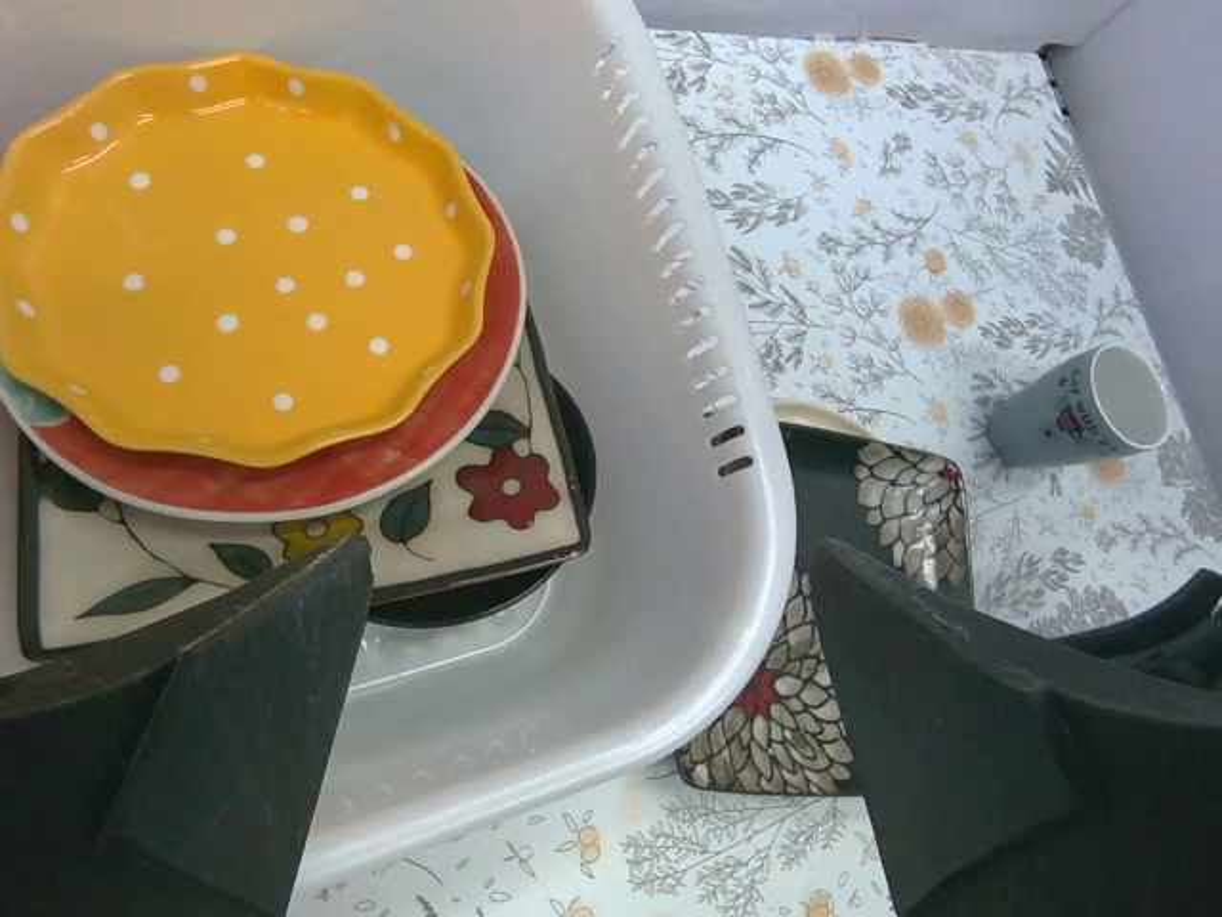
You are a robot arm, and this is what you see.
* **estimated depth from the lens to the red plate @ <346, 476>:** 29.0 centimetres
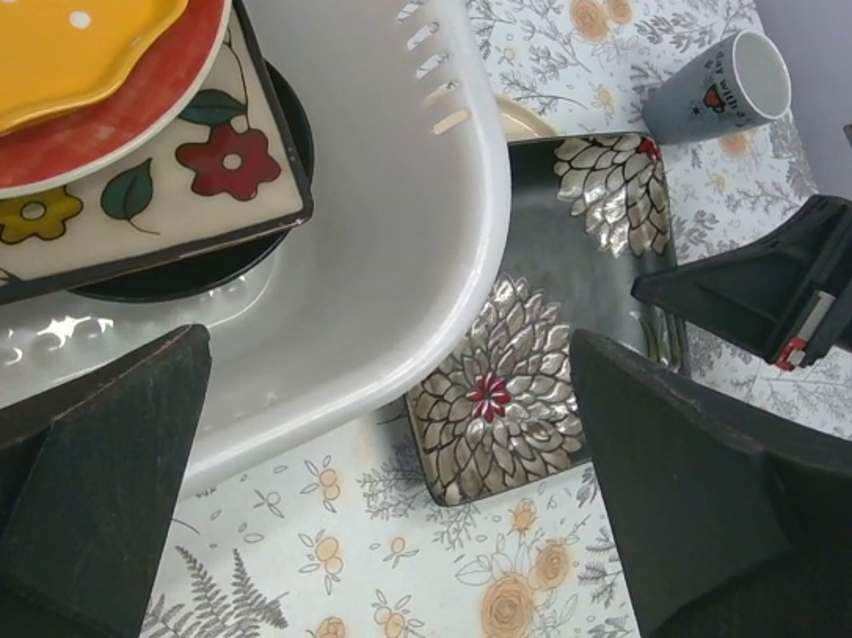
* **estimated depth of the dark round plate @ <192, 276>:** 26.1 centimetres
